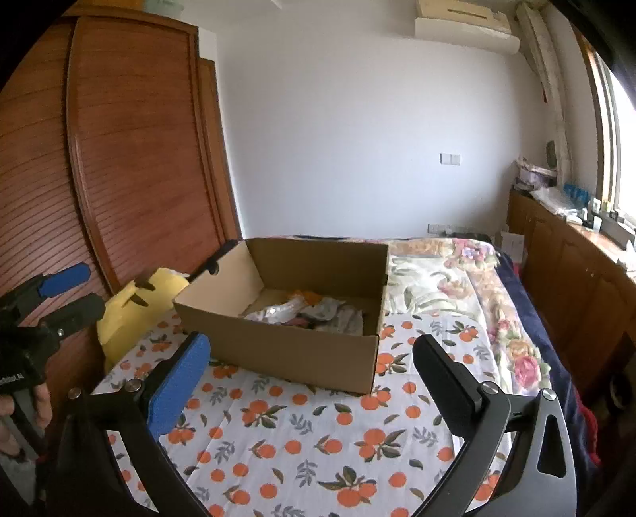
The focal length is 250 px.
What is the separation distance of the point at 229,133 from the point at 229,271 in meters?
2.038

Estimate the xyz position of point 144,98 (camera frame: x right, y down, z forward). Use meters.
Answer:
(-0.679, -0.672, 0.646)

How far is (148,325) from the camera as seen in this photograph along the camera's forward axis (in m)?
0.599

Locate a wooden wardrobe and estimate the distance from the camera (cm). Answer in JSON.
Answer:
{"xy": [119, 159], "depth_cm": 62.9}

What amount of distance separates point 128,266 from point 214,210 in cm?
58.7

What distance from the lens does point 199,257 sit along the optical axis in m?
1.129

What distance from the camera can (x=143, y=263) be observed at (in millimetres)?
798

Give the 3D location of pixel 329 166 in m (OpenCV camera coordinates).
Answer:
(0.152, -0.800, 1.910)

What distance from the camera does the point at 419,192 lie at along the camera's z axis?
1.796 m

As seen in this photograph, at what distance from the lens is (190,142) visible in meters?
0.976

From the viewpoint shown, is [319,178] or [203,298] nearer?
[203,298]

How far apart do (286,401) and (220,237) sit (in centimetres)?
113.4

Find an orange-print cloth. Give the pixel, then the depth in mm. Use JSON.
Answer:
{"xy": [318, 438], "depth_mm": 249}

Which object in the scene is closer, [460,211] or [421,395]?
[421,395]

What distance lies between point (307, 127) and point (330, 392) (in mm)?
1969

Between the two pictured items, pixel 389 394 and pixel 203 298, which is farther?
pixel 203 298

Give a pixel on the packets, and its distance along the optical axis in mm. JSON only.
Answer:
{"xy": [314, 312], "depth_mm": 438}

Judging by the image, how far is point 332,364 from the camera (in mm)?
281

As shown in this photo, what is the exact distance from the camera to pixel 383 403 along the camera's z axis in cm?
28.2

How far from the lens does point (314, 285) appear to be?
1.694ft
